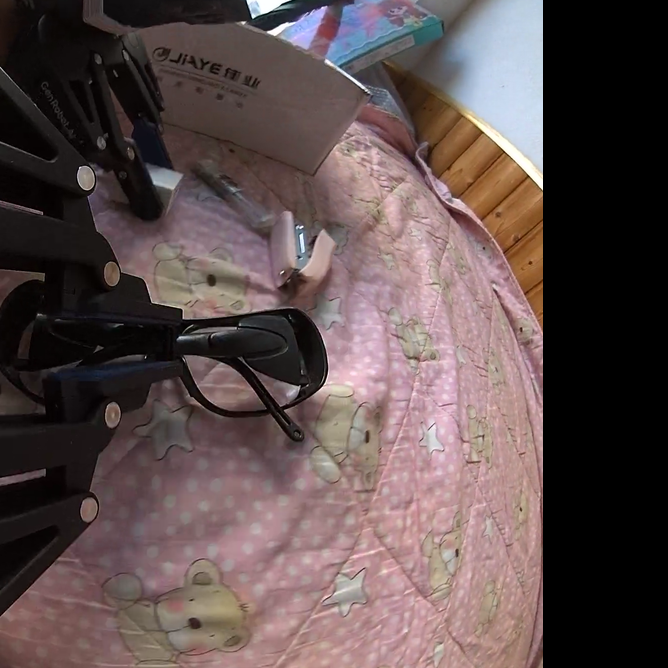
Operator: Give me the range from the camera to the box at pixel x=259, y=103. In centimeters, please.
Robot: ~24.0 centimeters
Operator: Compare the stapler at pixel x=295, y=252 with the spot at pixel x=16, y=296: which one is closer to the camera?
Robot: The spot at pixel x=16, y=296
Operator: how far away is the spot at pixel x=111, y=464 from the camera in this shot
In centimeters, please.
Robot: ~10.6 centimeters
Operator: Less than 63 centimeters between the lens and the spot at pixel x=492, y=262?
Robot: Yes
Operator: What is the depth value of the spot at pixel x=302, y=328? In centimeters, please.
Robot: ~13.6 centimeters
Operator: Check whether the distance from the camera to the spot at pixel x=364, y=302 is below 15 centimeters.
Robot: No
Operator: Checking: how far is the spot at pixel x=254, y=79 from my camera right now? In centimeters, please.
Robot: ~21.8 centimeters
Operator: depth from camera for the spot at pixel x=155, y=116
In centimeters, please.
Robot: ~16.2 centimeters
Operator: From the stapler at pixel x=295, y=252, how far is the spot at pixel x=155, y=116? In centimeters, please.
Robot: ~13.6 centimeters
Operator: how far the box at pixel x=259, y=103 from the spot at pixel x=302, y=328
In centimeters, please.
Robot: ~24.3 centimeters
